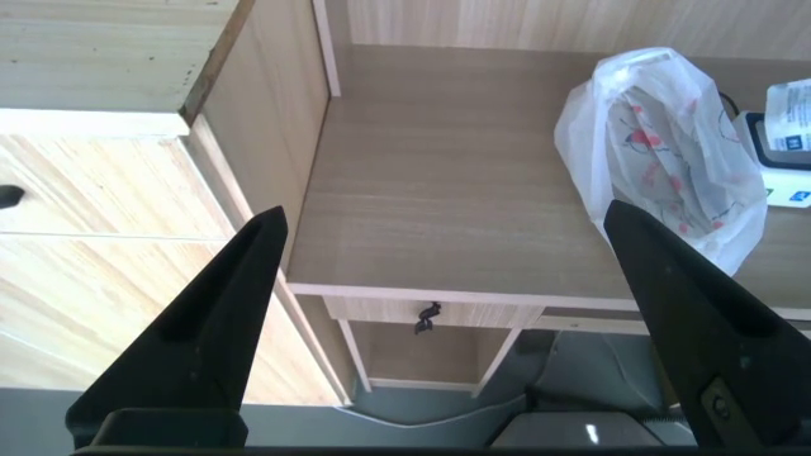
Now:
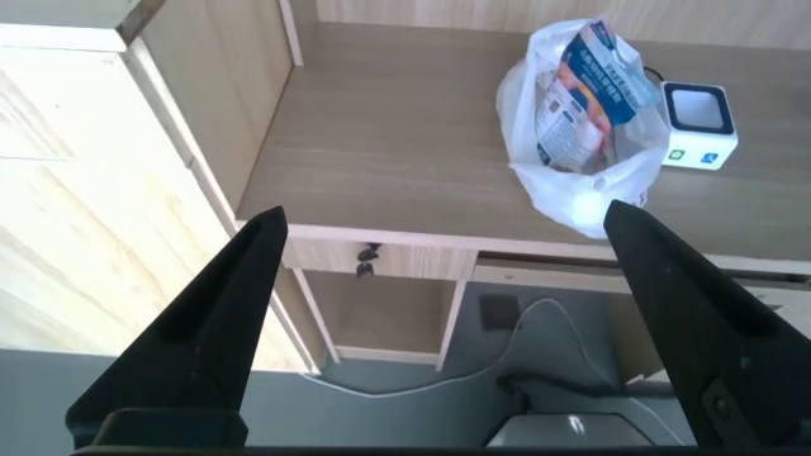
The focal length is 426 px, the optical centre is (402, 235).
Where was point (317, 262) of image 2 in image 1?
[367, 314]
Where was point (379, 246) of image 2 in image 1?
[442, 305]
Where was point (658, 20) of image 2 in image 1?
[722, 36]
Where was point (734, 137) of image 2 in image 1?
out of view
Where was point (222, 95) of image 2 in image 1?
[273, 151]
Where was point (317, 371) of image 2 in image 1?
[349, 403]
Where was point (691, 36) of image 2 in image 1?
[756, 51]
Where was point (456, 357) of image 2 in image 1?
[496, 387]
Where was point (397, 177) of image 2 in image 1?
[457, 227]
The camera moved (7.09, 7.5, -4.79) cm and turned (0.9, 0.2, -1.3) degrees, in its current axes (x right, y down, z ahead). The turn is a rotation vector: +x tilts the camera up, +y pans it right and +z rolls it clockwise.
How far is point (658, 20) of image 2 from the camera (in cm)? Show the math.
Match in image 1: (722, 36)
Lens distortion: small
Corrected for the turn = (722, 36) rotated by (-0.9, -0.2, 1.3) degrees = (722, 52)
Disparity in x = 722 - 658 = 64 px
Pixels from centre = 722 - 402 = 320 px
Depth = (focal length * move right - pixels from centre * move ahead) / disparity = (426 * 7.09 - 320 * (-4.79)) / 64 = (3020.34 - (-1532.8)) / 64 = 4553.14 / 64 = 71.1 cm
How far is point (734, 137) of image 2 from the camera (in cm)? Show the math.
Match in image 1: out of view, so can't triangulate
Depth ≈ 53.8 cm
